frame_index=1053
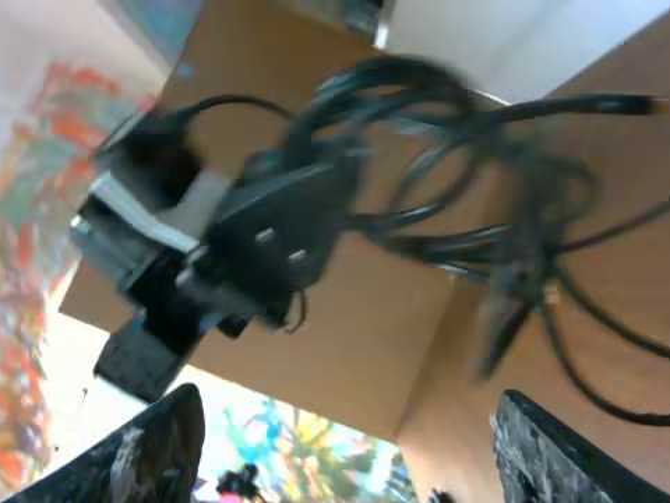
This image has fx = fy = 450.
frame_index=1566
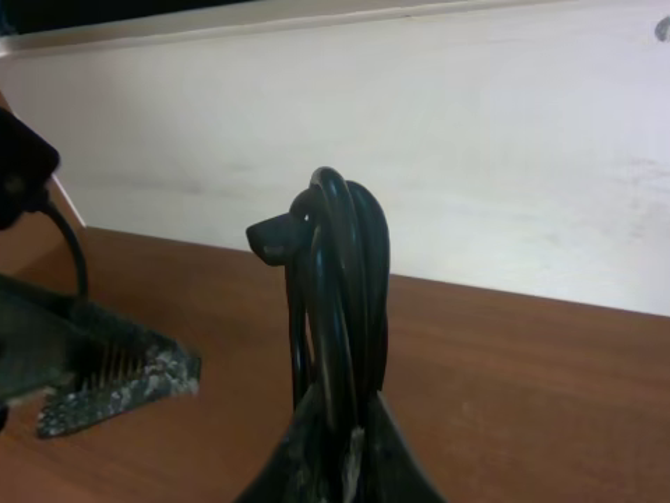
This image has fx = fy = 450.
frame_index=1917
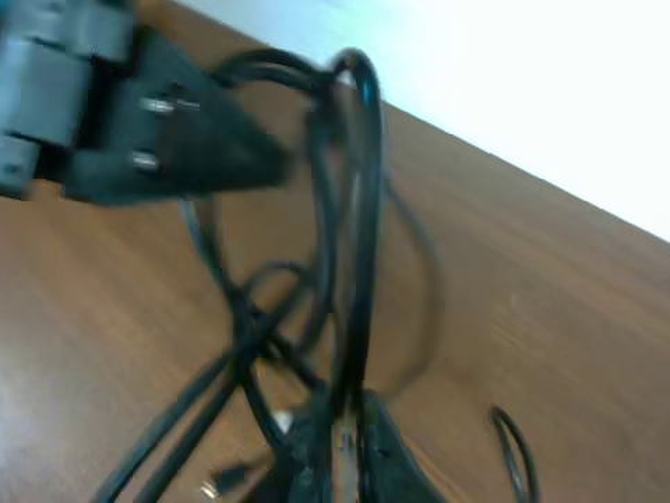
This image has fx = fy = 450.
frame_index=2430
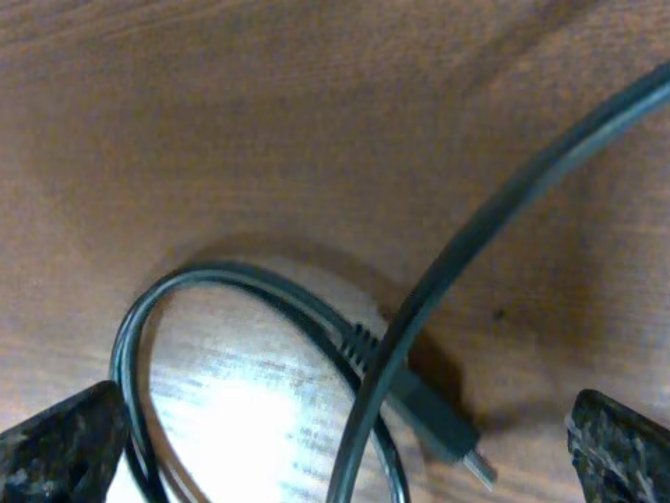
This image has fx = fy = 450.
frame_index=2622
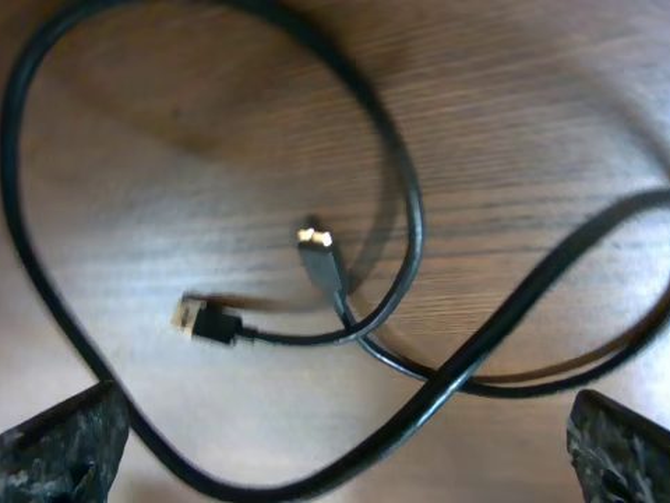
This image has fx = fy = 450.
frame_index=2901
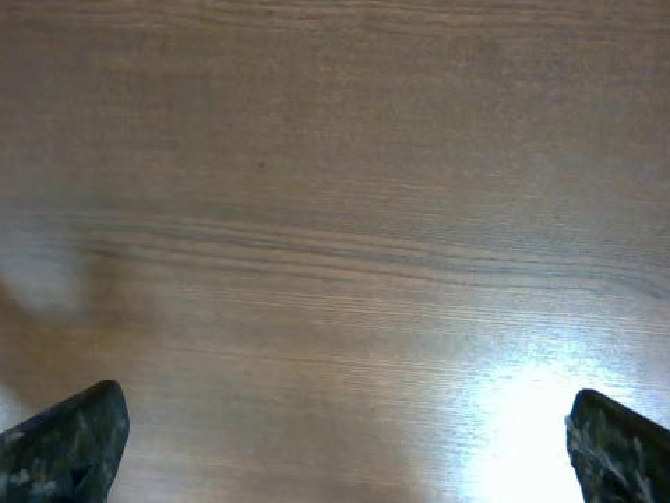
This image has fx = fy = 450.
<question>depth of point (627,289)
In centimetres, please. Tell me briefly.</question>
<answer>32.2 centimeters.</answer>
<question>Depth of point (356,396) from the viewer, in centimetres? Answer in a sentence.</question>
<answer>I'd estimate 36.0 centimeters.</answer>
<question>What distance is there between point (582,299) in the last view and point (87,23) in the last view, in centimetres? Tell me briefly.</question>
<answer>Around 39.9 centimeters, point to point.</answer>
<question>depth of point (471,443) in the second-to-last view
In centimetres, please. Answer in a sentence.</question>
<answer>I'd say 25.1 centimeters.</answer>
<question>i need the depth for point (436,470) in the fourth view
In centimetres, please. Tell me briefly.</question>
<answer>Roughly 13.5 centimeters.</answer>
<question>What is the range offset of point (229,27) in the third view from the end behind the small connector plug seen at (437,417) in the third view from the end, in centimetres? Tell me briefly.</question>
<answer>Close to 2.1 centimeters.</answer>
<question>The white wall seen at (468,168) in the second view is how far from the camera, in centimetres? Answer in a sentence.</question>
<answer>I'd say 54.7 centimeters.</answer>
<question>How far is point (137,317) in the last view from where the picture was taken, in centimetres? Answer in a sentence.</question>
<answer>Point (137,317) in the last view sits about 35.9 centimeters away.</answer>
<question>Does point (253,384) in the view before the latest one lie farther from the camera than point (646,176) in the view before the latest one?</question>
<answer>yes</answer>
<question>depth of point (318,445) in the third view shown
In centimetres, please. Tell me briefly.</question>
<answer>Close to 6.9 centimeters.</answer>
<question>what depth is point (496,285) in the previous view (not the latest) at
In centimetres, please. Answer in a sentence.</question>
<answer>It's about 17.0 centimeters away.</answer>
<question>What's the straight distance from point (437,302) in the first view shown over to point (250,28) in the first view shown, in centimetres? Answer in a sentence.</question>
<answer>That's roughly 76.6 centimeters.</answer>
